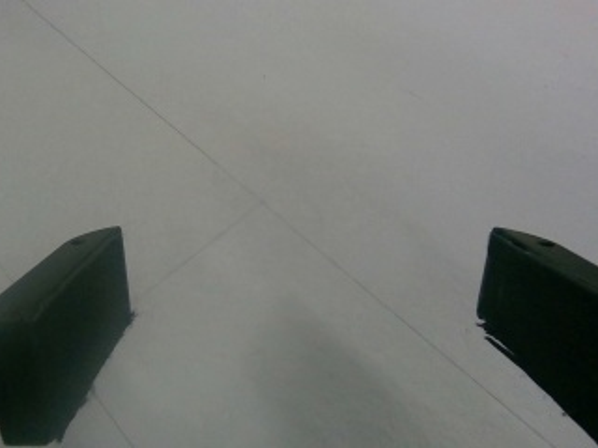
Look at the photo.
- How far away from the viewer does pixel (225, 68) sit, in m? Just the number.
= 0.220
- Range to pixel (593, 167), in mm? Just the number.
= 211
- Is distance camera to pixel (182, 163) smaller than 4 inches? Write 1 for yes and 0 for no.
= 0
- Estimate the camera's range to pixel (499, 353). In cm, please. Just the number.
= 15.2
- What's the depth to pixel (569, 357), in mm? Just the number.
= 75
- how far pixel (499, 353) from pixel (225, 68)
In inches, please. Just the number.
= 7.4
